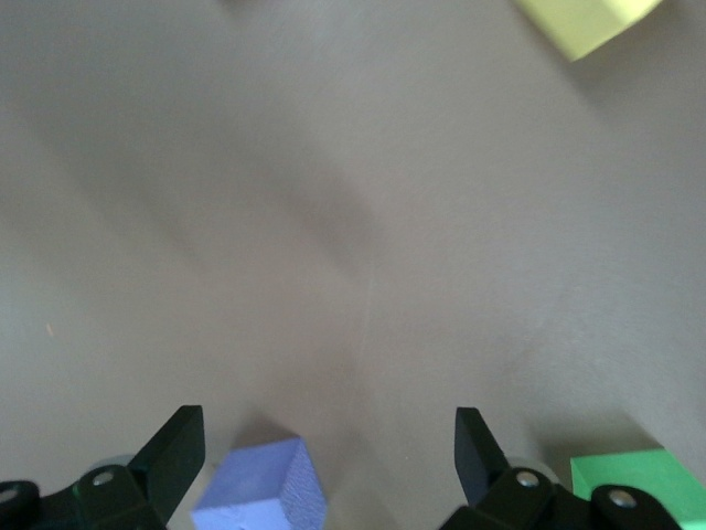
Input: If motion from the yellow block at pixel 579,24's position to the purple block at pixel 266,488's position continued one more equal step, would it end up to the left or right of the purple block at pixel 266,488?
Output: left
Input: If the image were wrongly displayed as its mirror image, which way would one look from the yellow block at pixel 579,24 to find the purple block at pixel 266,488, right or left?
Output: right
